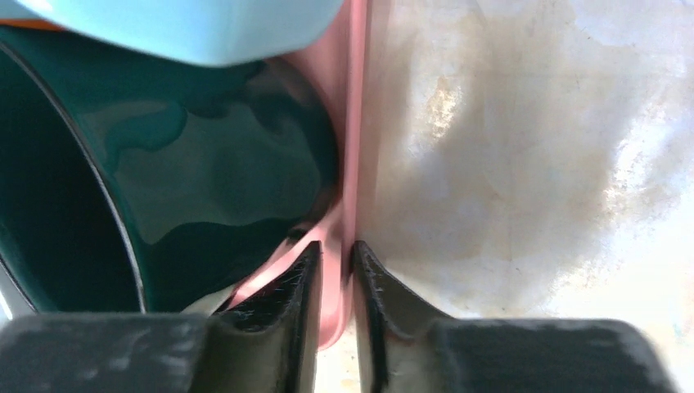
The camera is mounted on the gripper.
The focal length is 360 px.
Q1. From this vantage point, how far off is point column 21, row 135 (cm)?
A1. 10 centimetres

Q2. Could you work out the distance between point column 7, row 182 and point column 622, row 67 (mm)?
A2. 170 millimetres

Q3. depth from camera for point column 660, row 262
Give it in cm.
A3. 10 centimetres

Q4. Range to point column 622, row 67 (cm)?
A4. 9 centimetres

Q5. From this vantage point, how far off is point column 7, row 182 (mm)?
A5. 98 millimetres

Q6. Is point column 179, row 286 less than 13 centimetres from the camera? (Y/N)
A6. Y

